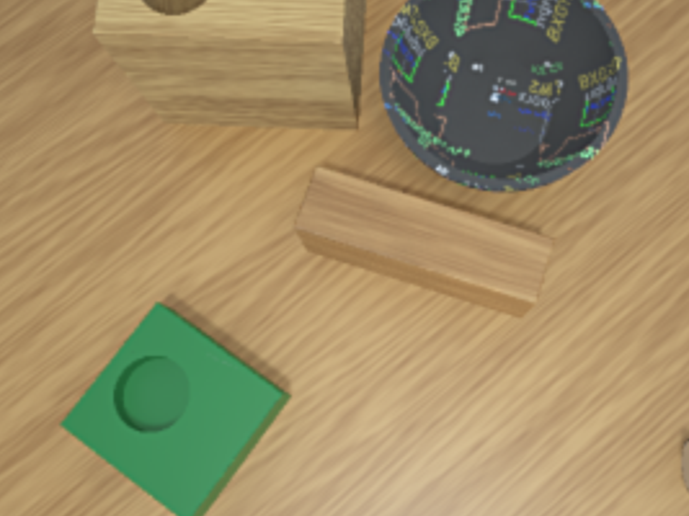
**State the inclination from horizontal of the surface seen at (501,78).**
~0°

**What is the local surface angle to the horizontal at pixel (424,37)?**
~61°

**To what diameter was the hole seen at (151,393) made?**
~0.029 m

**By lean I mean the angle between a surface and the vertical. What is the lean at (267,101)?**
~0°

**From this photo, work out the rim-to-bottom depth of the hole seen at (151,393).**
~0.009 m

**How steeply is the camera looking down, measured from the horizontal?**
~75°

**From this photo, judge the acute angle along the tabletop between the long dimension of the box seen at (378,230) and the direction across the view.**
~19°

